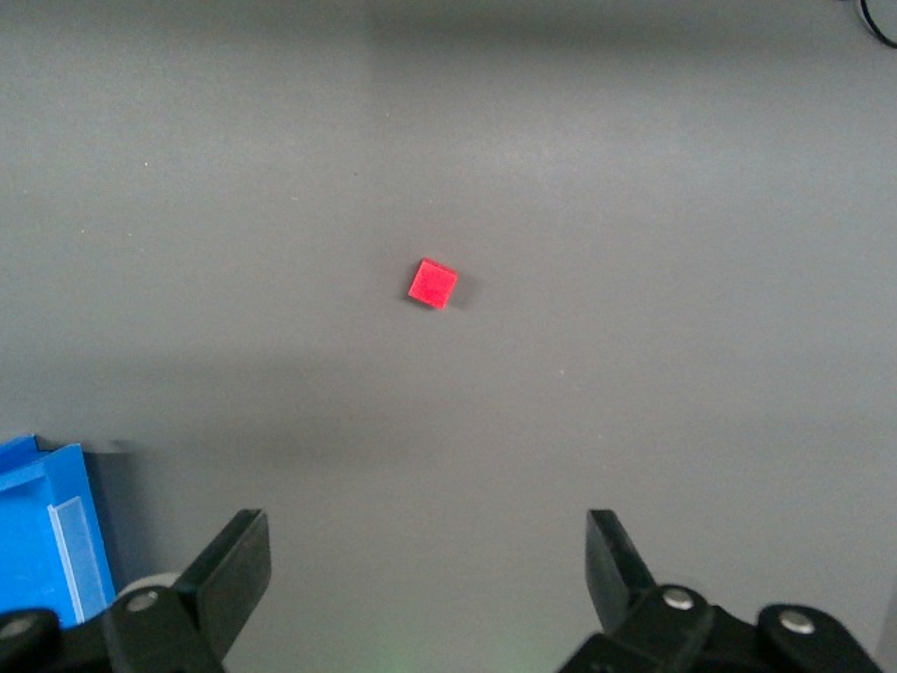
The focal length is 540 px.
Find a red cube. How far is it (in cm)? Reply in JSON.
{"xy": [435, 281], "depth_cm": 51.7}
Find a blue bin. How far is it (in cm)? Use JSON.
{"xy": [53, 567], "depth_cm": 55.4}
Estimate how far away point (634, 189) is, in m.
0.538
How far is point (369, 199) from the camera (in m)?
0.528
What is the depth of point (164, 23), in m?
0.488
